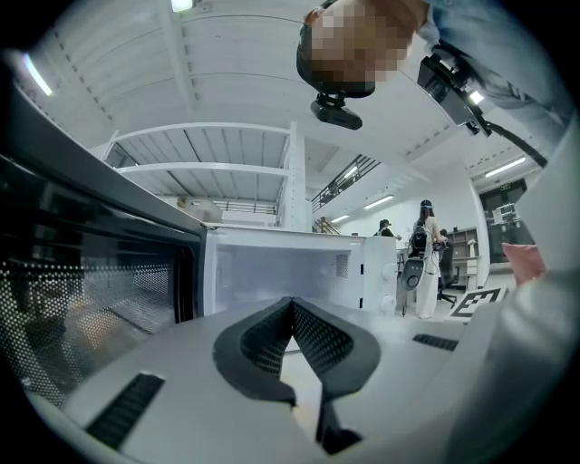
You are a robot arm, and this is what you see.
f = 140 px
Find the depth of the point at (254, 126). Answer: 92.8 cm
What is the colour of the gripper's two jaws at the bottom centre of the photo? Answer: The gripper's two jaws are black.
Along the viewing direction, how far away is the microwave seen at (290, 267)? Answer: 50.1 cm
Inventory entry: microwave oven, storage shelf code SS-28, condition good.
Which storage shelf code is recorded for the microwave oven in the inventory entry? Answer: The recorded storage shelf code is SS-28.
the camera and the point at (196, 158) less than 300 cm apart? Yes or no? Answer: yes
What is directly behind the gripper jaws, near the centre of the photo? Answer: The open cavity of a microwave is directly behind the gripper jaws.
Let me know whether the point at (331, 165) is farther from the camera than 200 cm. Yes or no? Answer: yes
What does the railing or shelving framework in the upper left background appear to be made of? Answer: It appears to be made of painted metal.
